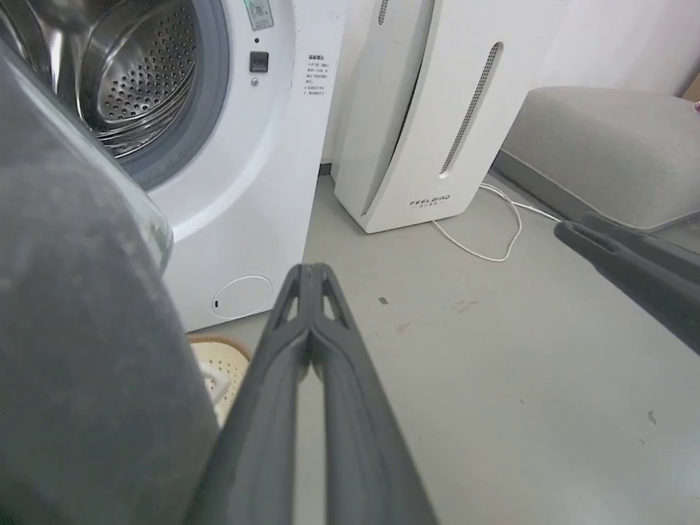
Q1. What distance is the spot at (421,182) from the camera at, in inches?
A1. About 35.0 inches.

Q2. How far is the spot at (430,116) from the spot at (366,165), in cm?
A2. About 22.6 centimeters.

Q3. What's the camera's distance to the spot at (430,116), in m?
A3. About 0.750 meters.

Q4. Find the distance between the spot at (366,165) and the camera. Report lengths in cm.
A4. About 93.0 centimeters.

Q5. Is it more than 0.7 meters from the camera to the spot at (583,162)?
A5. Yep.

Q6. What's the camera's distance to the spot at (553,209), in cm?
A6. About 121.8 centimeters.

